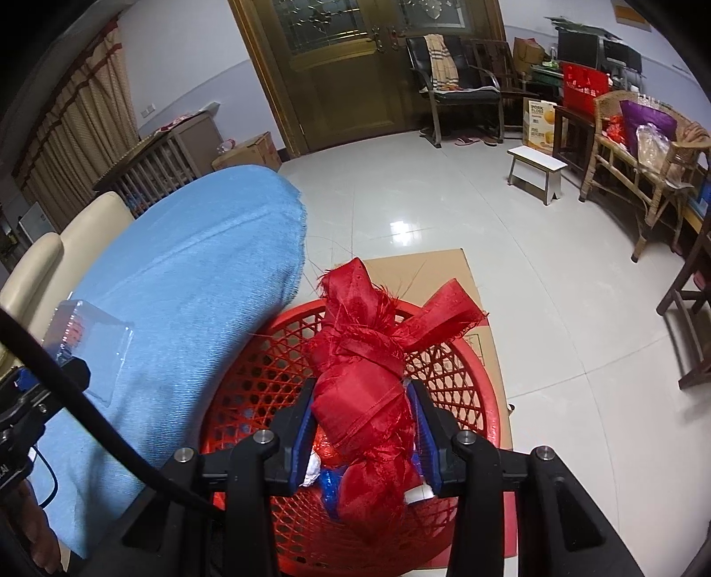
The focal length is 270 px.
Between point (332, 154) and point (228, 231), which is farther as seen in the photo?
point (332, 154)

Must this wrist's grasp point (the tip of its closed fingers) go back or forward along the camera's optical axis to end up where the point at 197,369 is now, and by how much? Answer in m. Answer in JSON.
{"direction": "forward", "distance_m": 0.055}

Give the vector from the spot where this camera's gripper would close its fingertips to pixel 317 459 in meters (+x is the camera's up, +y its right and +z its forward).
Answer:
(-0.103, -0.040, 0.100)

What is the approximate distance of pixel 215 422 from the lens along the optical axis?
0.196 meters

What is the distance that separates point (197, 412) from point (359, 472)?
0.502 ft

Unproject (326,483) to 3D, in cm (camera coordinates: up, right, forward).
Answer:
(-16.6, -3.1, 22.6)

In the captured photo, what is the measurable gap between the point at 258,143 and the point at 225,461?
92.56 inches

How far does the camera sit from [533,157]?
104.4 cm

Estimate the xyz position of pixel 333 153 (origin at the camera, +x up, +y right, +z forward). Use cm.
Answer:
(137.9, -22.5, 209.5)

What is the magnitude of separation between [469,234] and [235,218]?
1.032 metres

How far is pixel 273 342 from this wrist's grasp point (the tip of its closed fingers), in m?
0.151

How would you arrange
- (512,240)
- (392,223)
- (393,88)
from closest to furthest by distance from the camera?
(512,240)
(392,223)
(393,88)

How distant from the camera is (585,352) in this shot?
0.660 m

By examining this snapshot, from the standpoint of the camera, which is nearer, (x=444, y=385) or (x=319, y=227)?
(x=444, y=385)

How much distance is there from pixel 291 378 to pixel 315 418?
18.4 centimetres

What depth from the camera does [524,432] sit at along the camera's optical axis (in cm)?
59.3

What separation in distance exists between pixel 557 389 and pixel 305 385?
829 millimetres

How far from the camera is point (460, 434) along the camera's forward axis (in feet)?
0.239

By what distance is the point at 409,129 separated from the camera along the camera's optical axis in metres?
2.117

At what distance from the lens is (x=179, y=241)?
1.160 ft

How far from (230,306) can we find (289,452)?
0.583ft

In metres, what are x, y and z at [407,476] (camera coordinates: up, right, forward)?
(-0.065, 0.019, 0.093)

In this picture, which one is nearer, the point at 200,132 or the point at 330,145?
the point at 200,132

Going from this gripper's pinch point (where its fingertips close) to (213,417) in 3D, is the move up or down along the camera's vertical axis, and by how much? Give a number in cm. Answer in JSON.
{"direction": "down", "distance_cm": 5.3}

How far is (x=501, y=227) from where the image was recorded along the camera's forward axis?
108.4cm

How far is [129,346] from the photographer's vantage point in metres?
0.232

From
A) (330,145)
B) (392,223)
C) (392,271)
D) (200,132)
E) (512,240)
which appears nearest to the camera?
(392,271)
